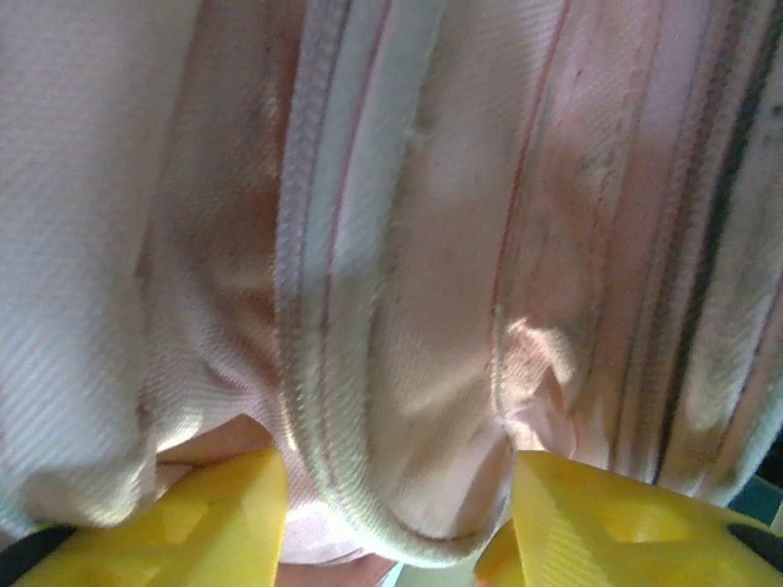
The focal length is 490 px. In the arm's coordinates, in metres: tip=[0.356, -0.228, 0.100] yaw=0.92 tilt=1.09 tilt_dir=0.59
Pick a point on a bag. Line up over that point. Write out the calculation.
Bag: at (438, 237)
Spot straight below the gripper: (396, 472)
Gap right in the picture ≈ 0.012 m
Gap up in the picture ≈ 0.047 m
Picture right, in the arm's axes = (cos(yaw), sin(yaw)) = (cos(0.92), sin(0.92)) = (0.606, 0.796)
Picture up, in the arm's axes = (-sin(yaw), cos(yaw)) = (-0.796, 0.606)
Move = gap right × picture right + gap up × picture up = 0.012 × (0.606, 0.796) + 0.047 × (-0.796, 0.606) = (-0.030, 0.038) m
Goal = tip + move = (0.356, -0.228) + (-0.030, 0.038) = (0.326, -0.190) m
Length of the move = √((-0.030)² + 0.038²) = 0.048 m
Already lined up (within 0.02 m)? 0.048 ≥ 0.02, so no
